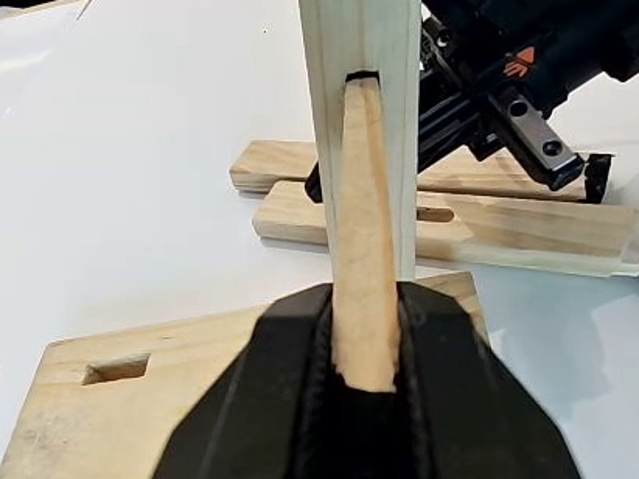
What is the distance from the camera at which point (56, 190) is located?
406mm

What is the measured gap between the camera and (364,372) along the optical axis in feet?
0.230

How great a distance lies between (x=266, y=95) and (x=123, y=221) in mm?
157

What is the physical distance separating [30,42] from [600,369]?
68.8cm

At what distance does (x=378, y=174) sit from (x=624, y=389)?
7.25 inches

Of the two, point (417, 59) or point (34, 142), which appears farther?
point (34, 142)

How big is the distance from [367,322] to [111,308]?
0.907 ft

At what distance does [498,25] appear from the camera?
0.520 ft

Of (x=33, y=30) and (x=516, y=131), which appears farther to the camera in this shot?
(x=33, y=30)

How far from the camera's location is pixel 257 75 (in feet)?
1.433

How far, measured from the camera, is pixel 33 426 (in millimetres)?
242

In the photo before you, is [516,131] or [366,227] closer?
[366,227]

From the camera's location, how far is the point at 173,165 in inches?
15.26

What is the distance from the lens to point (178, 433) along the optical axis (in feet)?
0.200

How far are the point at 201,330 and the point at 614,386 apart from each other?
0.204 metres

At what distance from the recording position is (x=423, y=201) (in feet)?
0.892

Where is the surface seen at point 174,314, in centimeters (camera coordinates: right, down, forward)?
(-8.8, 4.7, 29.4)

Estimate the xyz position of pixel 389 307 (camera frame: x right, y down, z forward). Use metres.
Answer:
(0.012, 0.011, 0.077)

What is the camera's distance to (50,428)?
23.9 cm

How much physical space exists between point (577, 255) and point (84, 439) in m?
0.257

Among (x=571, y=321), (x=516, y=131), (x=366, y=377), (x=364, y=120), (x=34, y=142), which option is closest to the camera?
(x=366, y=377)

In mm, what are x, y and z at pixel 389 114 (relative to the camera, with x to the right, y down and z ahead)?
(19, -34, 129)

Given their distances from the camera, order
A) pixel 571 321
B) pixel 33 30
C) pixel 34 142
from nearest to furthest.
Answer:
pixel 571 321, pixel 34 142, pixel 33 30
